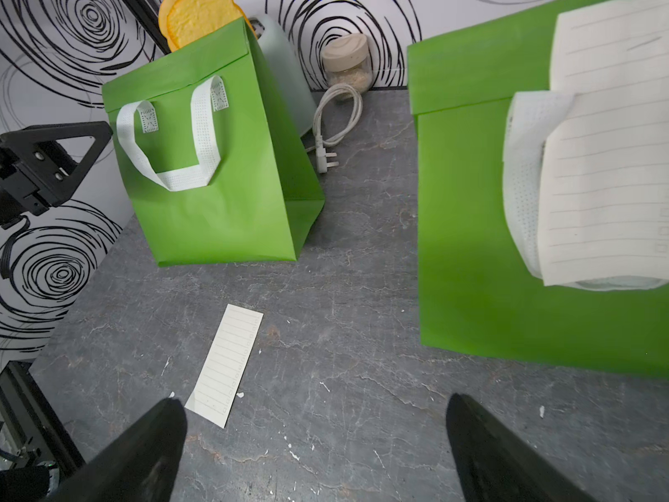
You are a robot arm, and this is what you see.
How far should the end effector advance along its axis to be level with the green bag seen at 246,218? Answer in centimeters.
22.2 centimeters
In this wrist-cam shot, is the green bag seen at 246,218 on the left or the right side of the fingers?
left
